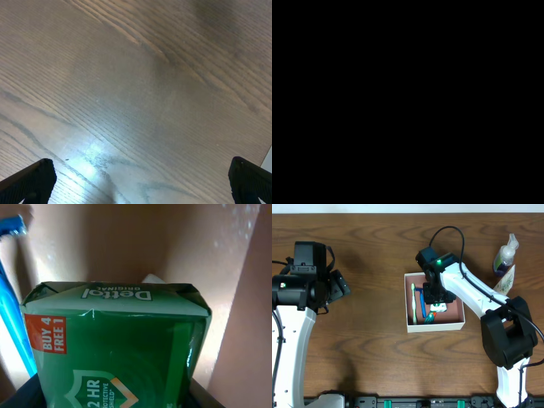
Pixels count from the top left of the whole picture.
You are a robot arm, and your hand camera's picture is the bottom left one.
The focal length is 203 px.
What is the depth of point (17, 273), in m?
0.12
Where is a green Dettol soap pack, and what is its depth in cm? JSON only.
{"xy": [116, 356], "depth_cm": 5.8}
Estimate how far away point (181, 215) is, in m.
0.10
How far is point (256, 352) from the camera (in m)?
0.11
